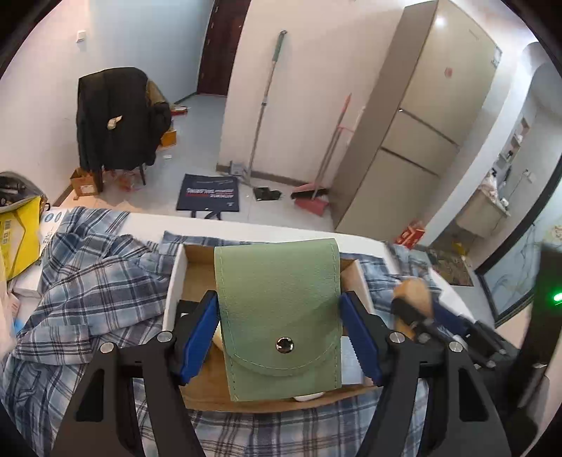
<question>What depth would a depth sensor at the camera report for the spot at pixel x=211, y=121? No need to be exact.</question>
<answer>Approximately 2343mm</answer>
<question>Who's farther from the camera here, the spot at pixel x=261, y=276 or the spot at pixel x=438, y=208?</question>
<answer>The spot at pixel x=438, y=208</answer>
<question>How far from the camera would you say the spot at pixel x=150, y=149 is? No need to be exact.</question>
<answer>Approximately 1088mm</answer>
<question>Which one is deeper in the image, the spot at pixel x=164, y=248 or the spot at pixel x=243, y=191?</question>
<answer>The spot at pixel x=243, y=191</answer>
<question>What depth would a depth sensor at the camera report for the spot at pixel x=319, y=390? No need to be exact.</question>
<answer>Approximately 105mm</answer>
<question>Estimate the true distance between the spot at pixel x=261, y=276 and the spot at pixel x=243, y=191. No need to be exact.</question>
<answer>Approximately 1497mm</answer>
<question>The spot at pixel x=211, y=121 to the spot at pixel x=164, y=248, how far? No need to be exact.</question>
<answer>Approximately 2637mm</answer>
